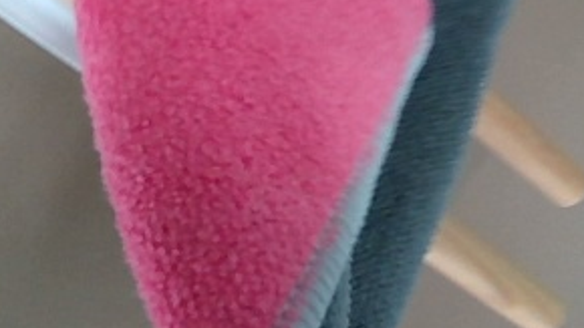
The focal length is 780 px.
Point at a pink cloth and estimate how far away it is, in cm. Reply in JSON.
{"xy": [252, 3], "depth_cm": 13.4}
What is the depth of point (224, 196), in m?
0.121
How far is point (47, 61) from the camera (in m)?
0.288
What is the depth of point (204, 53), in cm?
12.9
